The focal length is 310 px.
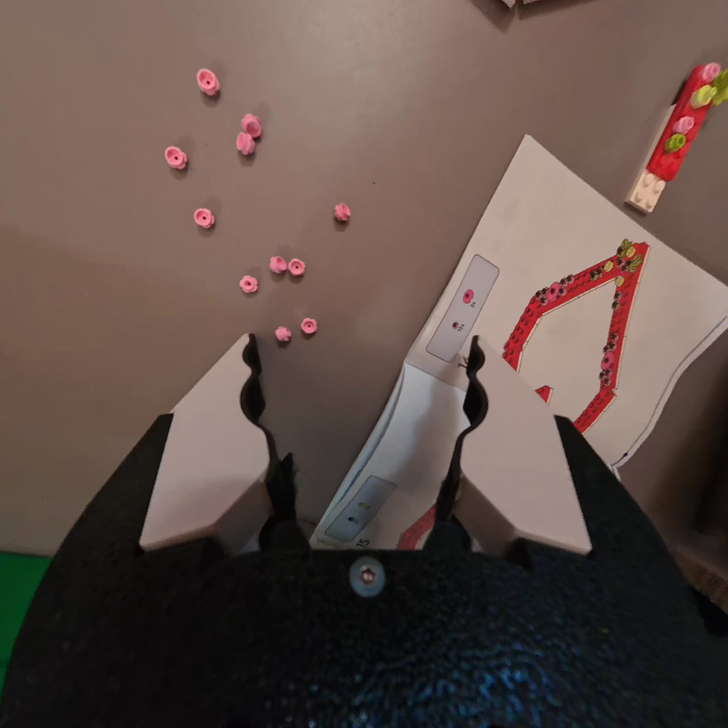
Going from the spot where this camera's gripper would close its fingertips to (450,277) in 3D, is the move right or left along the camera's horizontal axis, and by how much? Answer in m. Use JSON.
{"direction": "right", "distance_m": 0.045}

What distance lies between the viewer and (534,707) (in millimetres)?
38

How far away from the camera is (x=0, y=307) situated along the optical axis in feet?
0.424

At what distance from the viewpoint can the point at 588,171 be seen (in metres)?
0.158

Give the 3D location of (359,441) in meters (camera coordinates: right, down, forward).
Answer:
(-0.002, 0.043, 0.172)

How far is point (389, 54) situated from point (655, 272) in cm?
18.3

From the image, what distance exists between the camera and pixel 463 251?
0.157 meters

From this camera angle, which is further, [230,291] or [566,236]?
[566,236]

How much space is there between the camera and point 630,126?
156 mm

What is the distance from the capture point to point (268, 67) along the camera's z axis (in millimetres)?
126

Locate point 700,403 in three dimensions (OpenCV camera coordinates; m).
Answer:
(0.228, 0.027, 0.206)

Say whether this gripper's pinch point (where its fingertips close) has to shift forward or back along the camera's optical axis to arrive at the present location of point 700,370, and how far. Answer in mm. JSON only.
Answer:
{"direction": "forward", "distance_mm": 48}

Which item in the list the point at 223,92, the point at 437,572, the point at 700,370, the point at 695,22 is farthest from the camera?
the point at 700,370

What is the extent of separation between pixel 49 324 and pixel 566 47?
0.876ft

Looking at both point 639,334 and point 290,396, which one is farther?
point 639,334

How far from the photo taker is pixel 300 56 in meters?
0.127

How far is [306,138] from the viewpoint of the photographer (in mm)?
134

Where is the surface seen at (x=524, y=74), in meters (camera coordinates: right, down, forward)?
(0.075, -0.135, 0.143)

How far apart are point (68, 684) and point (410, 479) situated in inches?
5.59

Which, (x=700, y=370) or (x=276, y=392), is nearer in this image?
(x=276, y=392)

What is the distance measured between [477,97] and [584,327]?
0.132 meters

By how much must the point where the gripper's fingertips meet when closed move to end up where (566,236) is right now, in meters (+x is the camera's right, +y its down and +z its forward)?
(0.109, -0.053, 0.012)

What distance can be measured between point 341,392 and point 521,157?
14.8 centimetres

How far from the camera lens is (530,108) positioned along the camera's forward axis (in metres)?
0.147

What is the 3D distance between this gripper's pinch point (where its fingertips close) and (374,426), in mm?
52

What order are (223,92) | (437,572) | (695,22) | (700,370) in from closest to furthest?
(437,572)
(223,92)
(695,22)
(700,370)

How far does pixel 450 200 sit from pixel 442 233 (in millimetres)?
16
